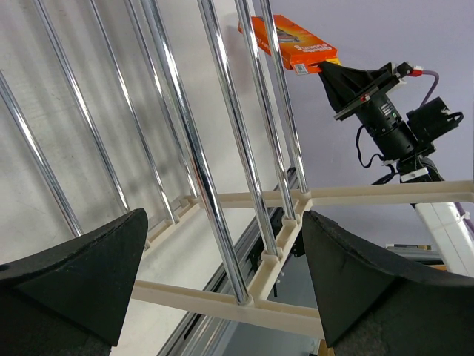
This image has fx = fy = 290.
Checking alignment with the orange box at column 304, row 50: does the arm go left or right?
right

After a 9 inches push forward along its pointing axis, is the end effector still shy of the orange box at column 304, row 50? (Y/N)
Y

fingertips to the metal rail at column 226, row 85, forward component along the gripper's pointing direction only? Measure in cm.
7.7 centimeters

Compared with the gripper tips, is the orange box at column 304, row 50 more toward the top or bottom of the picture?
top

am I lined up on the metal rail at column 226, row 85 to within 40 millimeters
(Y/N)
Y

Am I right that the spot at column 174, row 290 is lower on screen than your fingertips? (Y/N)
Y

